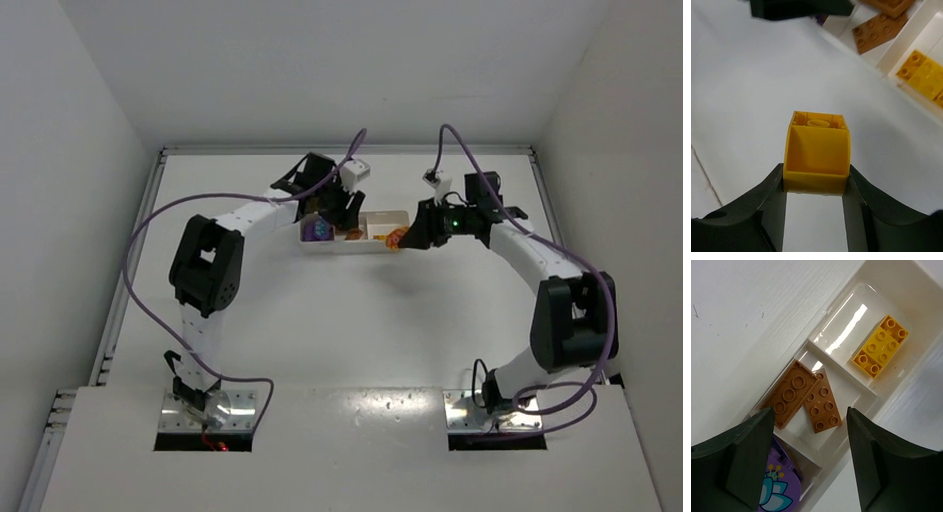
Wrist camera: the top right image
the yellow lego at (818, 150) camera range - 12 centimeters
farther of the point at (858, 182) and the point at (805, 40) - the point at (805, 40)
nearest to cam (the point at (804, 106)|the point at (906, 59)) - the point at (906, 59)
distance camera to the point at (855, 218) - 10 centimeters
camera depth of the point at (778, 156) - 36 centimeters
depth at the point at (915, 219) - 7 centimeters
